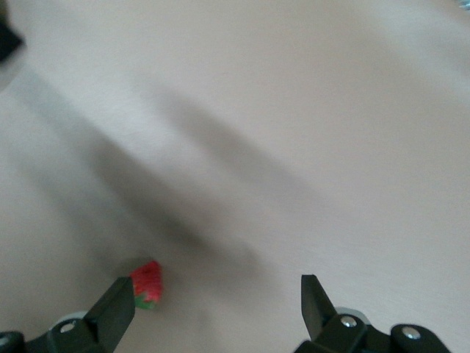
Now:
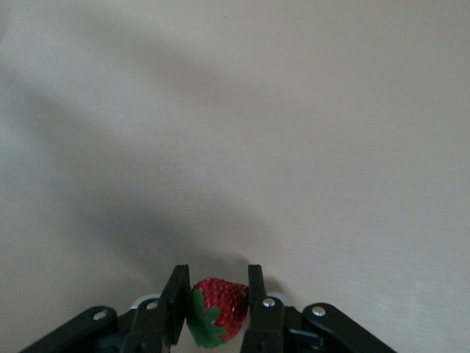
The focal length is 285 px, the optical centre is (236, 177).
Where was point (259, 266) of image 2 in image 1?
on the gripper
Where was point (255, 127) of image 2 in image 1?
[236, 175]
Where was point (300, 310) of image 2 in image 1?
on the gripper
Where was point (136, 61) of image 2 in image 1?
[144, 103]
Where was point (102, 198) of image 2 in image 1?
[111, 218]
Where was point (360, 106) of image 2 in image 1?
[316, 168]
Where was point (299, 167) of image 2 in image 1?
[265, 210]
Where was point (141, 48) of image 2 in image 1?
[149, 92]
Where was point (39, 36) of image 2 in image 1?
[59, 66]
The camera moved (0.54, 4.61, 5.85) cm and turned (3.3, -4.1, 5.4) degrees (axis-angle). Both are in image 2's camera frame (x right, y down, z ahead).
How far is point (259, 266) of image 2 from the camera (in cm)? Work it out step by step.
Match in image 1: it moves with the camera, so can't triangulate
Depth ≈ 15.7 cm
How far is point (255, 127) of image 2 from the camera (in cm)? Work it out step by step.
Match in image 1: (236, 175)
Lens distortion: small
With the camera's turn undone = (236, 175) rotated by (-3.3, 4.1, -5.4) degrees = (257, 190)
Parallax in y = 190 - 127 = 63 px
Pixels from centre = 190 - 177 = 13 px
Depth = (focal length * move down - pixels from centre * move ahead) / parallax = (285 * 4.61 - 13 * 5.85) / 63 = (1313.85 - 76.05) / 63 = 1237.8 / 63 = 19.6 cm
